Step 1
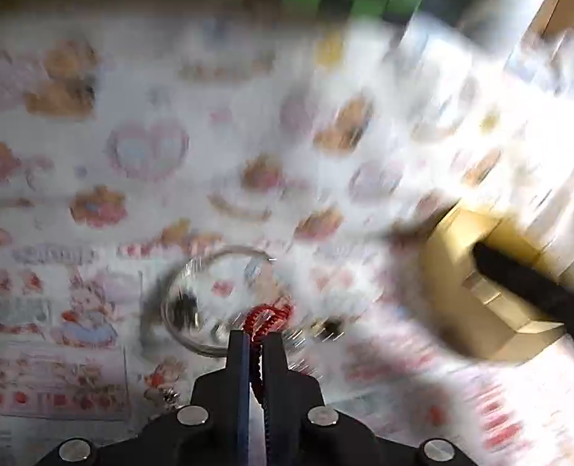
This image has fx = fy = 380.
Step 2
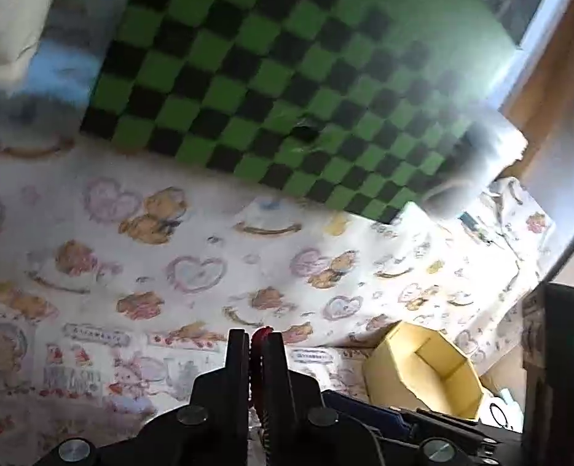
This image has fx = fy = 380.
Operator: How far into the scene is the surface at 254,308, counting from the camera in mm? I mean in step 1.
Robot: 190 mm.
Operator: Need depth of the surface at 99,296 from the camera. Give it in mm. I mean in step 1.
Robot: 164 mm.
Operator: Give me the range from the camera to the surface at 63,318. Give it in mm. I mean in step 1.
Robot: 148 mm.
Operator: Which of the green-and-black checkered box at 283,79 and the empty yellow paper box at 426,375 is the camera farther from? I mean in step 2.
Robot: The empty yellow paper box.
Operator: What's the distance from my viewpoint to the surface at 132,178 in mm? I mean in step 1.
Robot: 165 mm.
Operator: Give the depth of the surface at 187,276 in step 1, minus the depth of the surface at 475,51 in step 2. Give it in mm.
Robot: 41 mm.
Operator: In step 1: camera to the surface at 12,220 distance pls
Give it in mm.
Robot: 154 mm.
